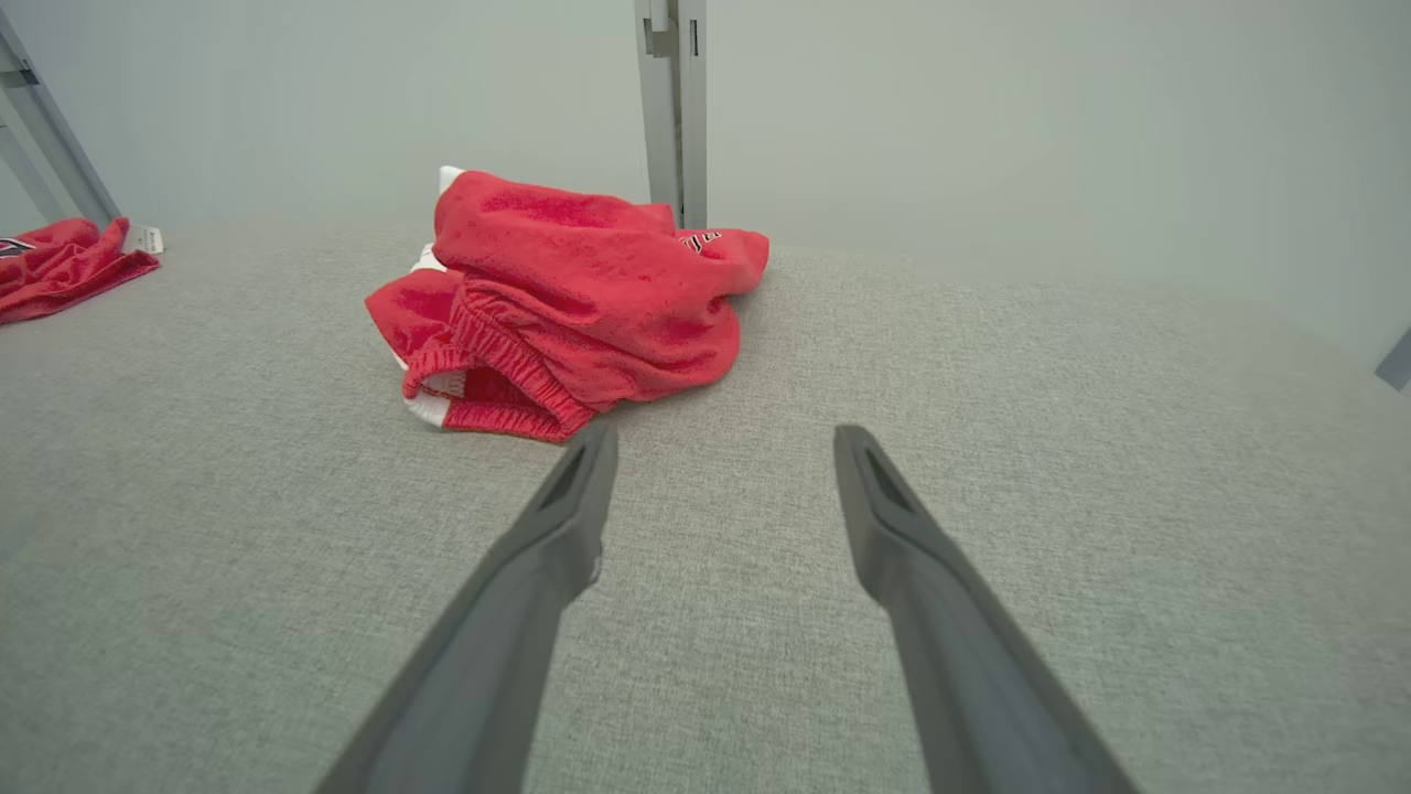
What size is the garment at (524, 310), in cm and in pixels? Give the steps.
Actual size ~ 17.0 cm
Endpoints: (384, 286), (737, 348)
Size in pixels = sqrt((737 - 384)**2 + (348 - 286)**2) = 358 px
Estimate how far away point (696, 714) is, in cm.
15.7
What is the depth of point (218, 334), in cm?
31.3
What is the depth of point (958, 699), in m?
0.061
